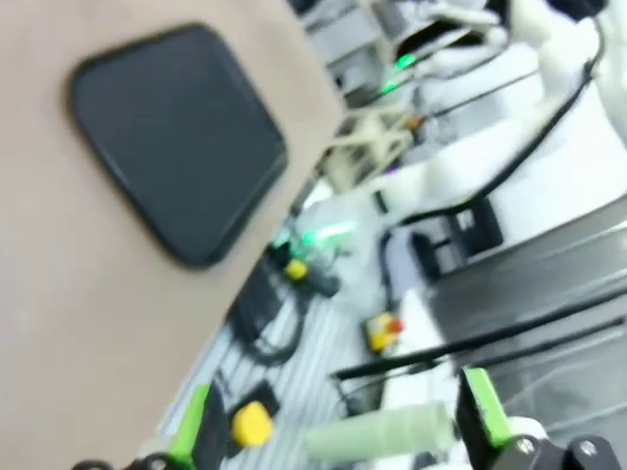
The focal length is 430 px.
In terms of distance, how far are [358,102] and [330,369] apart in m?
1.775

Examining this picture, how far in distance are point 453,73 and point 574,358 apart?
2.209 metres

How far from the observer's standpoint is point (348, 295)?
107.7 centimetres

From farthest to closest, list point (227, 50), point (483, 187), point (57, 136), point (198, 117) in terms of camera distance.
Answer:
1. point (483, 187)
2. point (227, 50)
3. point (198, 117)
4. point (57, 136)

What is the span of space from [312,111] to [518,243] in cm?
332.5

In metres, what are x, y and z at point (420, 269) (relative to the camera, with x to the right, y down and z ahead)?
(0.702, 0.225, 2.788)

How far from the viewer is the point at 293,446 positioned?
2.323 ft

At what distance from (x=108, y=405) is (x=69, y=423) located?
4.1cm

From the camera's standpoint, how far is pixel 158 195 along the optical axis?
43.0cm

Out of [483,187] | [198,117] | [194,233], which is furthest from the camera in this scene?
[483,187]

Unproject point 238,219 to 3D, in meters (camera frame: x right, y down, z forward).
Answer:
(-0.093, -0.019, 0.535)

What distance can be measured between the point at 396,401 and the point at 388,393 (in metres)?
0.037

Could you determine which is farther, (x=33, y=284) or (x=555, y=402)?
(x=555, y=402)

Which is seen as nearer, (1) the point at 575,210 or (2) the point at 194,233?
(2) the point at 194,233

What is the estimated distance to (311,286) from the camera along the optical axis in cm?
88.6

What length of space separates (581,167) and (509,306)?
4.467 ft

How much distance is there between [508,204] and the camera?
3.419 meters

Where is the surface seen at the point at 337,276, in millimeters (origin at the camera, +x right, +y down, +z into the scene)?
(54, 94, 980)

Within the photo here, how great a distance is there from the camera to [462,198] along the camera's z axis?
0.835 meters

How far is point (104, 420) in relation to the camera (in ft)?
0.978

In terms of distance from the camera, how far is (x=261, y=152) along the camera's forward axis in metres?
0.628

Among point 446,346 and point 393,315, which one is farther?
point 393,315

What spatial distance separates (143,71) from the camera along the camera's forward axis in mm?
456
